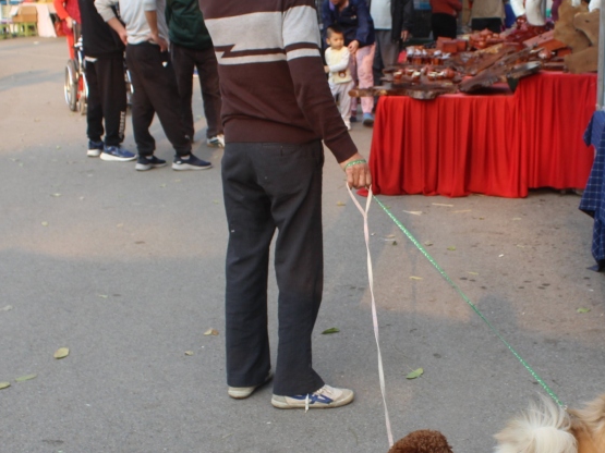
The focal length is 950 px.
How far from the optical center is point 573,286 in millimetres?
5959

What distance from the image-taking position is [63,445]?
4.14 m

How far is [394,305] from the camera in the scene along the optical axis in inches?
226

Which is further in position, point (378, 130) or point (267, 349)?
point (378, 130)

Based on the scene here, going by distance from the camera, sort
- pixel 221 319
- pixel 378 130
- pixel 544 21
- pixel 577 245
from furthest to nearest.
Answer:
pixel 544 21 > pixel 378 130 > pixel 577 245 > pixel 221 319

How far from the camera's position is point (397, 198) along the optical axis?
8.38m

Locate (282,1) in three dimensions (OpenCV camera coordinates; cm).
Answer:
(-7, -88, 379)

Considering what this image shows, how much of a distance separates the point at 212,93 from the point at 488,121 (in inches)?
123

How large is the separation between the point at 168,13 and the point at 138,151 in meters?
1.46

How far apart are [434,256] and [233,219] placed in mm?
2702

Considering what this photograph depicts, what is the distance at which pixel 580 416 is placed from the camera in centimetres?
338

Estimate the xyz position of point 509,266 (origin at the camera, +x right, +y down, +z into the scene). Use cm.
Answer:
(141, 27, 638)

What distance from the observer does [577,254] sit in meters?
6.65

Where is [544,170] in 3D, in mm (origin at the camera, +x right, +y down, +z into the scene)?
(2159, -503, 8350)

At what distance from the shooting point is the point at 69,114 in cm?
1366

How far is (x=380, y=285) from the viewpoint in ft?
20.1

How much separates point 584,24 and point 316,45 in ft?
17.7

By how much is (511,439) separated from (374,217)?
476 cm

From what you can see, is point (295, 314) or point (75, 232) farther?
point (75, 232)

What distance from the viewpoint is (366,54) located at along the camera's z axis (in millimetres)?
11546

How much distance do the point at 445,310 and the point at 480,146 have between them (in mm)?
3029

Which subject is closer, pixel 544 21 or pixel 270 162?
pixel 270 162

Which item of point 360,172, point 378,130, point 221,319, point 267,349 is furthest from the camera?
point 378,130
